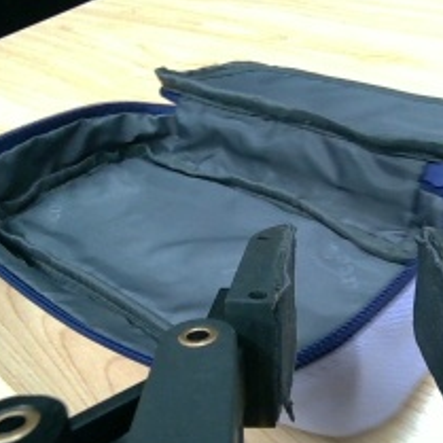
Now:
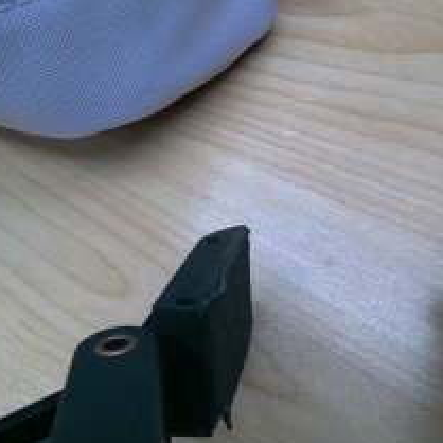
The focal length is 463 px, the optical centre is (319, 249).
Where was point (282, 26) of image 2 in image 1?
out of view
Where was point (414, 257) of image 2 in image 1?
out of view
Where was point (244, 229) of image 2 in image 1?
on the gripper
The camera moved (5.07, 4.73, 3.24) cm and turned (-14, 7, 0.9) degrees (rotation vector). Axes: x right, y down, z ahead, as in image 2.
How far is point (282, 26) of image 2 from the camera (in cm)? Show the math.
Same point in image 1: out of view, so can't triangulate
Estimated depth ≈ 16.1 cm
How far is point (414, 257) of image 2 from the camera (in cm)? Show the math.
Same point in image 1: out of view, so can't triangulate
Estimated depth ≈ 11.6 cm
